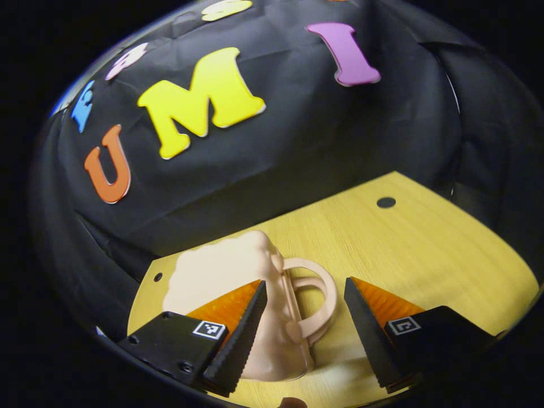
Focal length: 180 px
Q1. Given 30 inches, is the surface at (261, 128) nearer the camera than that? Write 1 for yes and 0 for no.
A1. 1

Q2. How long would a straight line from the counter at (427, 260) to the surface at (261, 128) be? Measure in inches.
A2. 19 inches.

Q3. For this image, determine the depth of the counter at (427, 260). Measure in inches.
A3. 8 inches.

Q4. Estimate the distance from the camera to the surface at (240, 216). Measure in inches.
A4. 22 inches.

